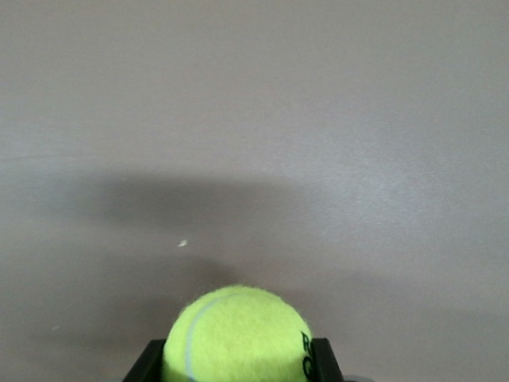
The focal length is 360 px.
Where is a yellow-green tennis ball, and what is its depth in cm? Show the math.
Location: (236, 363)
Edge pixels: (163, 364), (310, 364)
Span in the image = 310 - 163 = 147 px
Physical span ≈ 5.6 cm
Depth = focal length * physical span / span in the image = 360 * 5.6 / 147 = 13.7 cm
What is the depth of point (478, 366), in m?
0.24
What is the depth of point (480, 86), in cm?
22.9
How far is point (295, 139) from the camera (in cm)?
23.5
